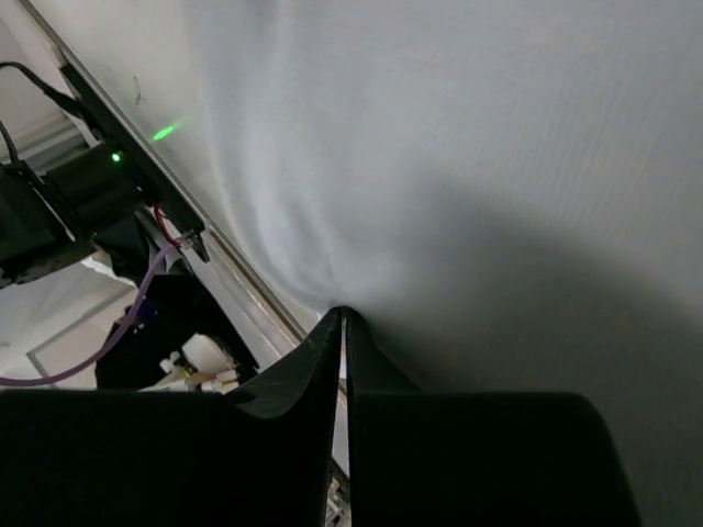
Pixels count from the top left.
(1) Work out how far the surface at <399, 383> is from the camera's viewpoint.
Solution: 3.3 inches
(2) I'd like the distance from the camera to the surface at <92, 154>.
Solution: 13.7 inches
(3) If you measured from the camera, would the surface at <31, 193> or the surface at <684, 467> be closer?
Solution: the surface at <684, 467>
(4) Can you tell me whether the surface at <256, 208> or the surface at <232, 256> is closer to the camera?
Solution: the surface at <256, 208>
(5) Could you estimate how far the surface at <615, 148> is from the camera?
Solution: 2.4 inches
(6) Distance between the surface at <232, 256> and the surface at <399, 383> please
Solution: 10.3 inches
